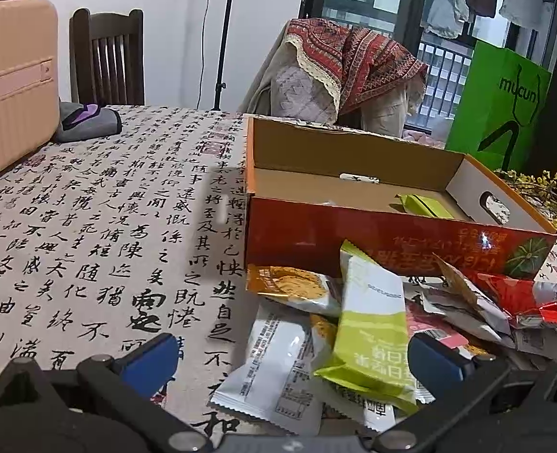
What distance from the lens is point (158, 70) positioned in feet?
4.704

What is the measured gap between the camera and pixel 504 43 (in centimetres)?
312.8

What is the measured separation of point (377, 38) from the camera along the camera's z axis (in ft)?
3.707

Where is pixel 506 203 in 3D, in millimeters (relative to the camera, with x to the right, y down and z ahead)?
(291, -34, 396)

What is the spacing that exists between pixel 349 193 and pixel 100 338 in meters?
0.347

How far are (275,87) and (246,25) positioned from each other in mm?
709

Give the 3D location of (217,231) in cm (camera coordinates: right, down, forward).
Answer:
(-5.8, 0.5, 34.5)

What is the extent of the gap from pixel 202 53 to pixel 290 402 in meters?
1.821

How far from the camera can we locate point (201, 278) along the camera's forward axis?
0.284m

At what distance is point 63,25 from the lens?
0.654 m

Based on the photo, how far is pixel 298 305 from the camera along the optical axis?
22.3cm

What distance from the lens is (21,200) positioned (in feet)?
1.128

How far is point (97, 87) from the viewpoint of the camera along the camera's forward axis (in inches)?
33.77

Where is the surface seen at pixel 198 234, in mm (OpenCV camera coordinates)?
(-76, 7, 336)

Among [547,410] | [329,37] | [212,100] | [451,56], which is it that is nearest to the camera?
[547,410]

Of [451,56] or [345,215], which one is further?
[451,56]

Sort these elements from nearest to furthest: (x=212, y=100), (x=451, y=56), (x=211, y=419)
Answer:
(x=211, y=419), (x=212, y=100), (x=451, y=56)

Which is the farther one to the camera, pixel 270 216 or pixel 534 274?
pixel 534 274

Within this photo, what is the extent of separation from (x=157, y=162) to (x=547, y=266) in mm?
552

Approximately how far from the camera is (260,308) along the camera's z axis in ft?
0.773

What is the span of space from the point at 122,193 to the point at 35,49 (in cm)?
26.9

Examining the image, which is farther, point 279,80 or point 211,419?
point 279,80

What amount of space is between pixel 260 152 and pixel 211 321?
283 mm
